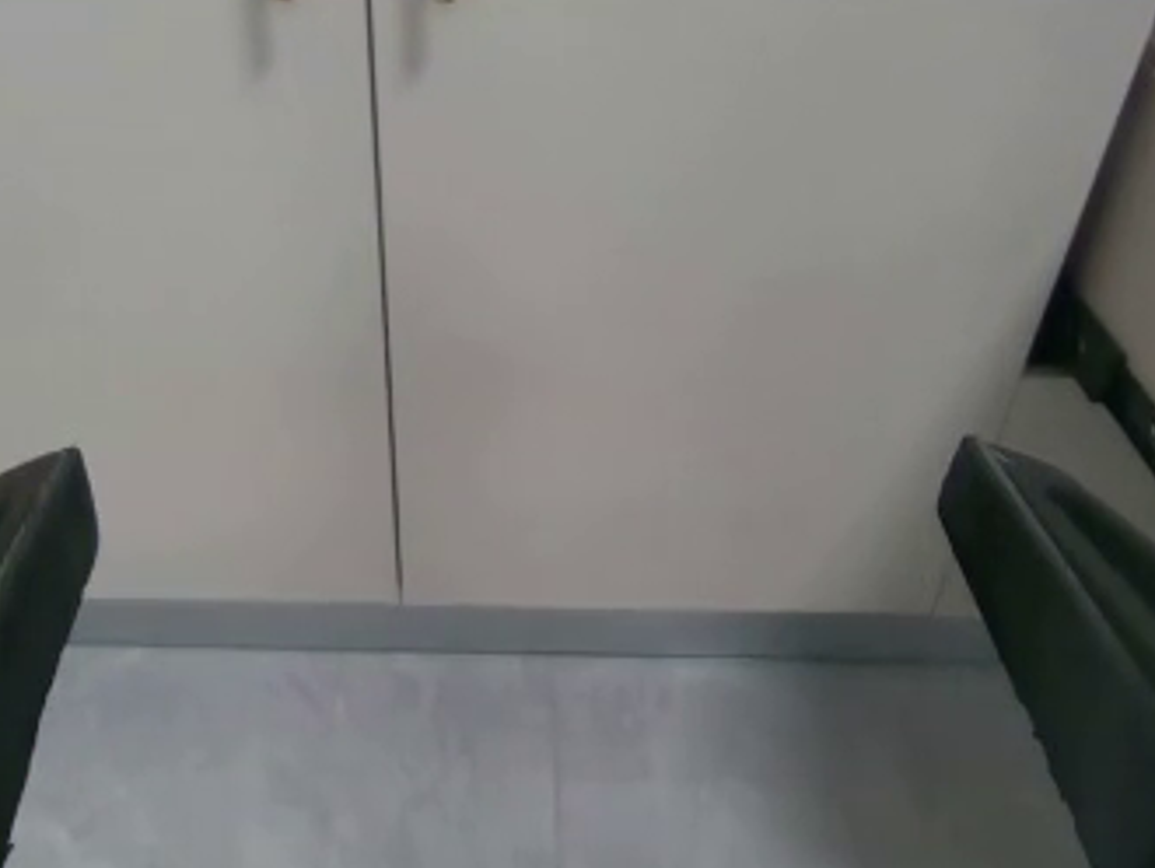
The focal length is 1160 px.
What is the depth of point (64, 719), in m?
0.905
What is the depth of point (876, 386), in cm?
68.9
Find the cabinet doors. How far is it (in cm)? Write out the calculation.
Location: (729, 208)
Edge pixels: (386, 250), (1062, 250)
Size in the image = 1062 − 386 = 676 px
Real size ≈ 36.8 cm
Distance from the camera = focal length × real size ÷ size in the image = 1160 × 36.8 ÷ 676 = 63.1 cm
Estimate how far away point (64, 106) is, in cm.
59.0
